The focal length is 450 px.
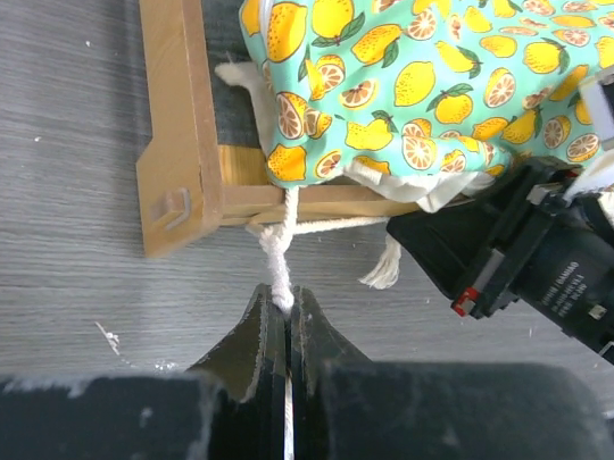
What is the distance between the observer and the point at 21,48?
10.25 inches

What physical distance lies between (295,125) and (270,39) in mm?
37

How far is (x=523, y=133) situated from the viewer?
0.837 feet

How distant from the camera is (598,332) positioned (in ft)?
0.748

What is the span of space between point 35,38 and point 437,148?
244mm

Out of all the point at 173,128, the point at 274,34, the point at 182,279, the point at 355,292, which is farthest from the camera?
the point at 355,292

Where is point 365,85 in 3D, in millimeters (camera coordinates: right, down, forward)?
(27, -68, 211)

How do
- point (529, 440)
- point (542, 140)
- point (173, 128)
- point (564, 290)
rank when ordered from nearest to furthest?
point (529, 440), point (173, 128), point (564, 290), point (542, 140)

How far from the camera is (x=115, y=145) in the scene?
11.03 inches

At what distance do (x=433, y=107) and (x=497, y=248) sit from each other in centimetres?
9.0

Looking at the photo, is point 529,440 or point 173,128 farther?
point 173,128

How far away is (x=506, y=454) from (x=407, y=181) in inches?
7.83

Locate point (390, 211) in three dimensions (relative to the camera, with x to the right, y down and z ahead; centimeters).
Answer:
(5.3, -1.1, 28.6)

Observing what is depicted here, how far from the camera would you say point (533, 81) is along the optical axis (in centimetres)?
24.3

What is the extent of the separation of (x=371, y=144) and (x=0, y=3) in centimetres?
23.5

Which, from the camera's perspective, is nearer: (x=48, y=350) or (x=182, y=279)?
(x=48, y=350)

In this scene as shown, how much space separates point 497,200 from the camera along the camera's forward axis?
26.4 centimetres

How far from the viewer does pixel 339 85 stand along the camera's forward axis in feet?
0.684

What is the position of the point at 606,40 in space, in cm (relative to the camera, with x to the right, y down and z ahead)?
(17.0, -10.7, 25.7)

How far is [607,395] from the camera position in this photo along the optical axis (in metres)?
0.538

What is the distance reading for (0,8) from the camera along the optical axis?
25.8 cm

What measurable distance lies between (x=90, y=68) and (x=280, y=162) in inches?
6.40
